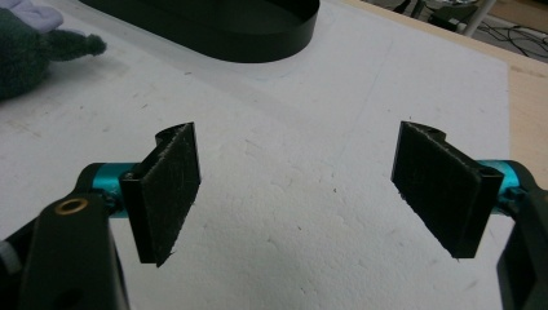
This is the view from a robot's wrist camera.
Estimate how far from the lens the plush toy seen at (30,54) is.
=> Around 7.5 in.
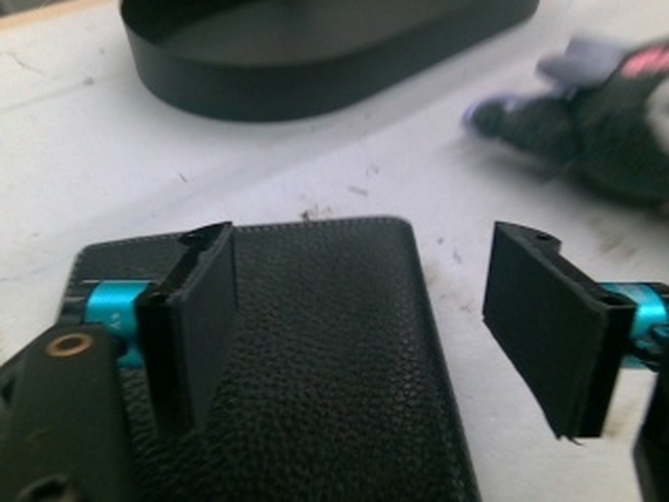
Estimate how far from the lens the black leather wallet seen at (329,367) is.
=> Around 5.0 in.
